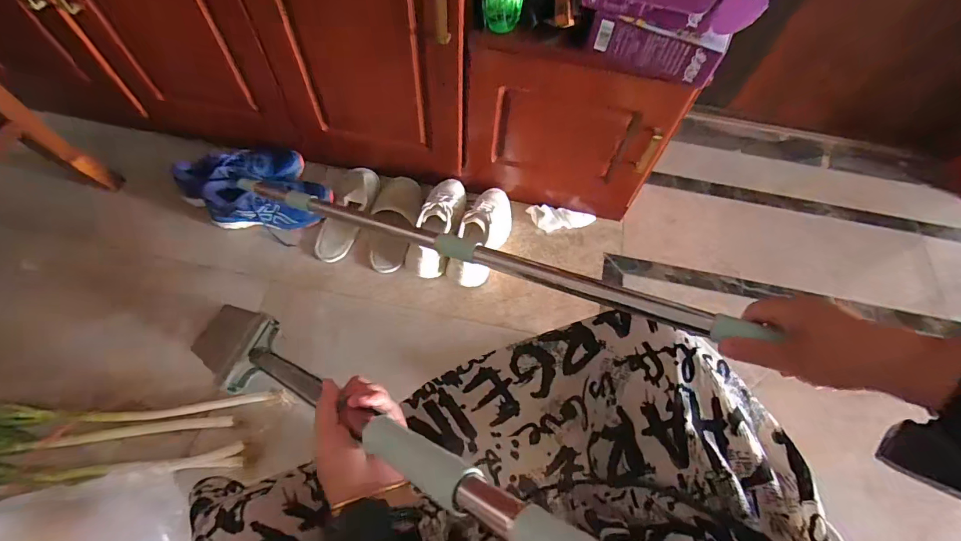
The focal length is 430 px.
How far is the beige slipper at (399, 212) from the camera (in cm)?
104.6
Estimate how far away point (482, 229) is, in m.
0.969
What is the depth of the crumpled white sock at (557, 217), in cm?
110.5
